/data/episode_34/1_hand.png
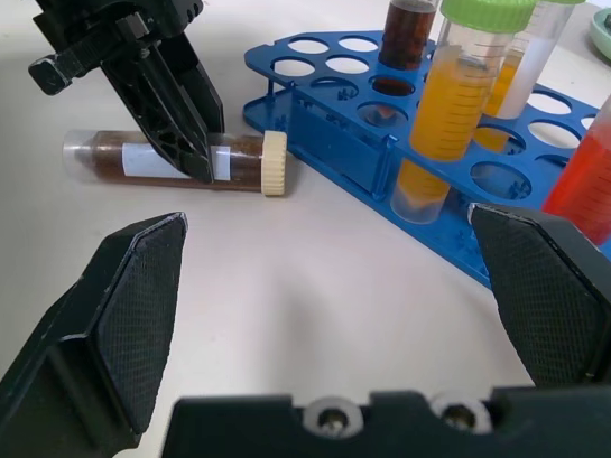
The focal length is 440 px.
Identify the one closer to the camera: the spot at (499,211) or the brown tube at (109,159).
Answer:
spot at (499,211)
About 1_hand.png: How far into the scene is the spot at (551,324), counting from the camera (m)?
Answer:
0.074
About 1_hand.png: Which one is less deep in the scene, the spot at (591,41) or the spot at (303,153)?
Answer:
spot at (303,153)
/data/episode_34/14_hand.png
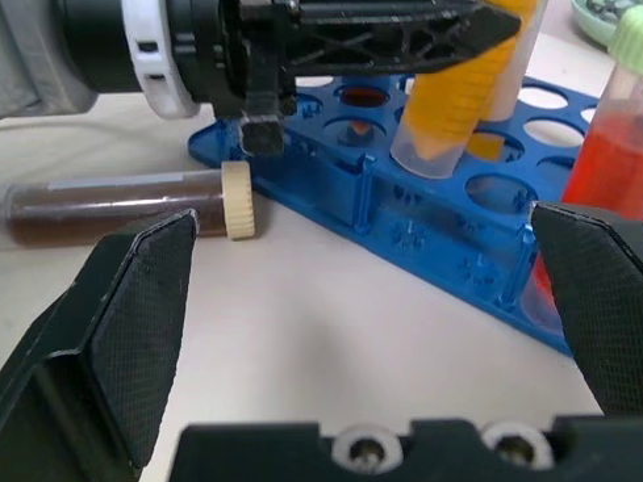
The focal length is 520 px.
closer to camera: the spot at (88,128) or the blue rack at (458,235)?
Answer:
blue rack at (458,235)
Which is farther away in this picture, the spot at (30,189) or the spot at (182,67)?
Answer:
spot at (30,189)
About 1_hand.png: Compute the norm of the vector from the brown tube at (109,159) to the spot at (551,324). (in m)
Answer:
0.207
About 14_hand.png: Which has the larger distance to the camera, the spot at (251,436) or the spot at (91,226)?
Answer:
spot at (91,226)
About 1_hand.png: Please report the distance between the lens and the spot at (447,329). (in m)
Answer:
0.193
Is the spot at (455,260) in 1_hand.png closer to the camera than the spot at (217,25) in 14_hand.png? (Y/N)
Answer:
N
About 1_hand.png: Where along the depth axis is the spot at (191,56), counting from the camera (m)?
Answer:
0.225
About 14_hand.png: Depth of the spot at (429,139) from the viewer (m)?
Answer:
0.194
